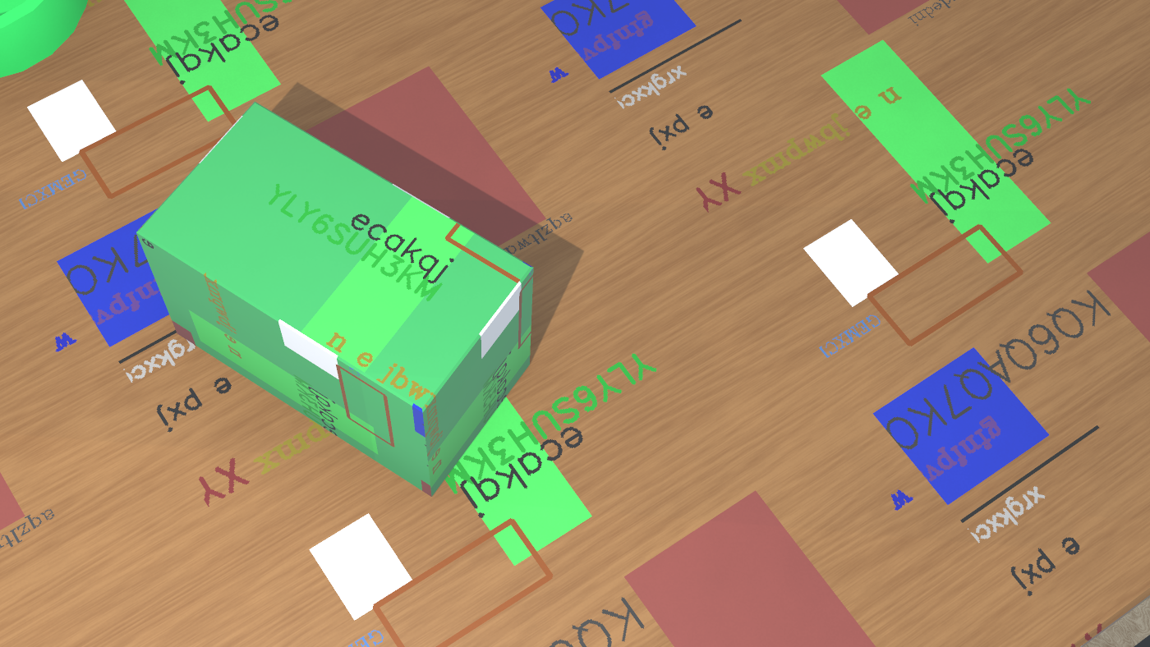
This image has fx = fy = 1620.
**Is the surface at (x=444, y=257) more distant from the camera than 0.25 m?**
Yes

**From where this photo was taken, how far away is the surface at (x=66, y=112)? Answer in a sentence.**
The camera is separated from the surface at (x=66, y=112) by 0.661 m.

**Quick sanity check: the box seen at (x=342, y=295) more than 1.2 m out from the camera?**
No

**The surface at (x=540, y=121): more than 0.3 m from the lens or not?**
Yes

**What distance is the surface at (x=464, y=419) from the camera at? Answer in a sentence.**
Judging by eye, the surface at (x=464, y=419) is 0.574 m from the camera.

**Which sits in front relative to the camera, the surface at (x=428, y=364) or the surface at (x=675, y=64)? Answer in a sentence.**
Checking the surface at (x=428, y=364) against the surface at (x=675, y=64), the one with less depth is the surface at (x=428, y=364).

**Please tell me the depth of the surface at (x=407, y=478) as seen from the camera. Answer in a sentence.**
The scene depth at the surface at (x=407, y=478) is 0.591 m.

